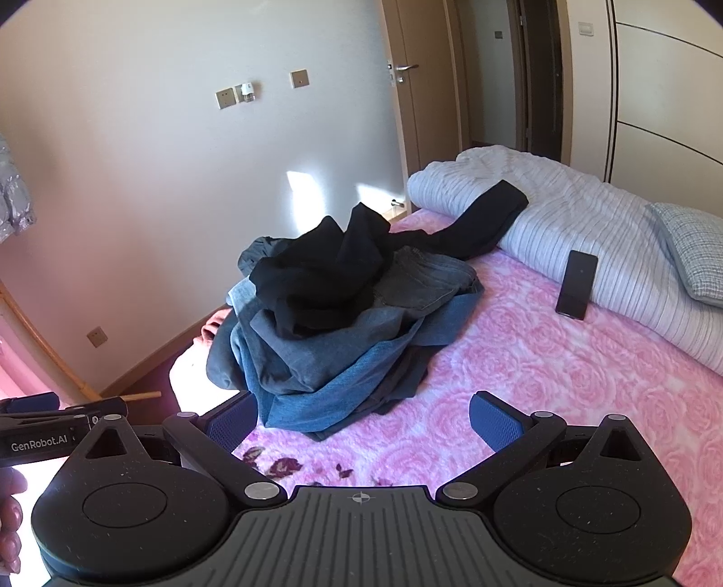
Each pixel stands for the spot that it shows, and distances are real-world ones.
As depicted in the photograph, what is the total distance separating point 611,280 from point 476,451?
0.45m

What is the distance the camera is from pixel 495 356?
22.96 inches

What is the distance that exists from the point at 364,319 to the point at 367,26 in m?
1.37

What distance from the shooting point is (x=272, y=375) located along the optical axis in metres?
0.52

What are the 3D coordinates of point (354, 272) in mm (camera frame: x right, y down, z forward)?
(6, -57, 550)

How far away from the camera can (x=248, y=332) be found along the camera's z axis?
0.54 meters

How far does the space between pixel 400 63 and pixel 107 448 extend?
1.52m

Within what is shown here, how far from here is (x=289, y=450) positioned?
0.51m

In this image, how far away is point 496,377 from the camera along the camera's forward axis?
0.55 meters

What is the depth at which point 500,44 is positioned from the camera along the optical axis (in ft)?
5.16

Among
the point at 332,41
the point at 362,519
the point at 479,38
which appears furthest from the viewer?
the point at 479,38

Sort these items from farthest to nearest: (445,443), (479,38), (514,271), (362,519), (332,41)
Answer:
1. (479,38)
2. (332,41)
3. (514,271)
4. (445,443)
5. (362,519)

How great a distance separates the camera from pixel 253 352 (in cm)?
52.8

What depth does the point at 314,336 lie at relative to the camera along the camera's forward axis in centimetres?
46.9

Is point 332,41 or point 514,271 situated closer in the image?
point 514,271

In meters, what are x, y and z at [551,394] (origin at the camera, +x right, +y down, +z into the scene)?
(0.354, 0.154, 0.503)

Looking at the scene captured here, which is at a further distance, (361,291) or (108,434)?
(361,291)

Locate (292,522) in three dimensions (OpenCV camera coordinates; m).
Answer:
(-0.010, 0.036, 0.048)

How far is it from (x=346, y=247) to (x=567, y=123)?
4.648 feet

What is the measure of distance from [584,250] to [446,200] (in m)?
0.39

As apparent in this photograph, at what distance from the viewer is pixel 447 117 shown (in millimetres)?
1430

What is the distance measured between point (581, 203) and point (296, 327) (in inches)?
30.96
